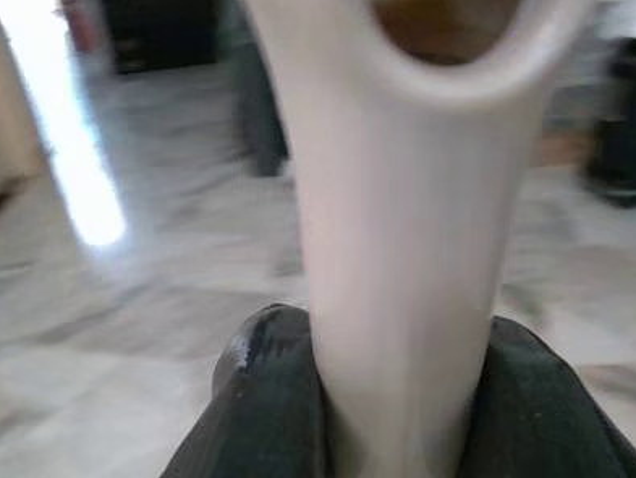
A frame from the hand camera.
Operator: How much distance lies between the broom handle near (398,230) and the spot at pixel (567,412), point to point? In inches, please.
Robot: ~1.1 in
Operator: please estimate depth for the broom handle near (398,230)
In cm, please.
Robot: ~6.2 cm
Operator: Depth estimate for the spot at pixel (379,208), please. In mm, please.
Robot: ~62 mm
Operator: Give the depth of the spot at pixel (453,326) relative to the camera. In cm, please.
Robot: ~6.9 cm
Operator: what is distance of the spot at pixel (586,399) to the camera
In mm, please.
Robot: ~74 mm
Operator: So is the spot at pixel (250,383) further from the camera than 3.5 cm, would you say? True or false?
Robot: true
